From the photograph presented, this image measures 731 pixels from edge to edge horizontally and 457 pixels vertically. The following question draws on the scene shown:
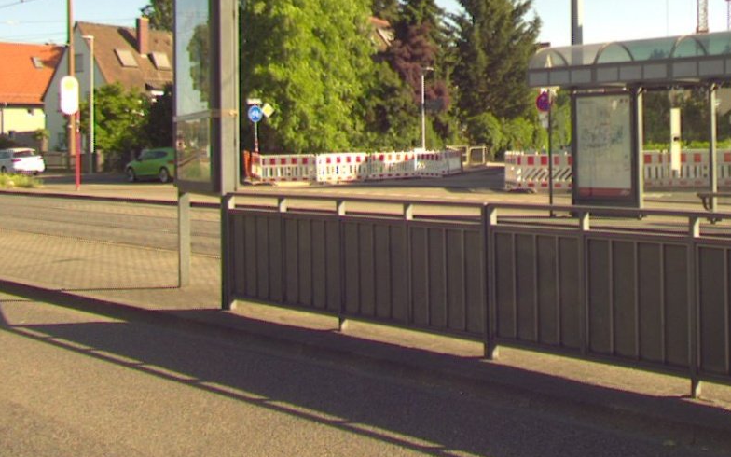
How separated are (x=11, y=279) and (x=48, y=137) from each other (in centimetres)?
6210

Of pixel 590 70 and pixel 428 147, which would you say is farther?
pixel 428 147

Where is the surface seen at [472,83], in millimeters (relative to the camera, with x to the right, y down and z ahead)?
(6602, -8682, 56421)

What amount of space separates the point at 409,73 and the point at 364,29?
289 centimetres

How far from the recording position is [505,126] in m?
56.0

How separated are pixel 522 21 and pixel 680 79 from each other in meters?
44.7

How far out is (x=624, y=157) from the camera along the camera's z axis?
15628mm

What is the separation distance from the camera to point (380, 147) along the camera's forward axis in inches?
1619

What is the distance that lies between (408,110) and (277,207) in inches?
1390

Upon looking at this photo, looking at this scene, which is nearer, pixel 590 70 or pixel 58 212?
pixel 590 70

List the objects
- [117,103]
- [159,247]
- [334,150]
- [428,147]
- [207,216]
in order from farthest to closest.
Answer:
[117,103] → [428,147] → [334,150] → [207,216] → [159,247]

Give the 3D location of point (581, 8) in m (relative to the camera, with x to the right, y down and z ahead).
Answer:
(7.06, -6.96, 29.42)

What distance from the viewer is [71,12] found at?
53.2 meters

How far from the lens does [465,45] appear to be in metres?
55.4

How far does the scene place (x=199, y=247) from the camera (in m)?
13.7

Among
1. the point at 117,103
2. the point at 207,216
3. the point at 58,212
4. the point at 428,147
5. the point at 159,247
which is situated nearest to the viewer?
the point at 159,247

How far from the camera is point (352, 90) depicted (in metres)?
41.4

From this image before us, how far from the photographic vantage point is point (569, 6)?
1160 inches

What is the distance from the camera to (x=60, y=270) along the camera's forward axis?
1112 centimetres

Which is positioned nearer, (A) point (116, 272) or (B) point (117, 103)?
(A) point (116, 272)

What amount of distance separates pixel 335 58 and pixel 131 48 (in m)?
32.6

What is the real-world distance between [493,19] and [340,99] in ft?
56.4

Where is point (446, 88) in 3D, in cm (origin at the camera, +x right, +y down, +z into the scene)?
(440, -734, 4953)
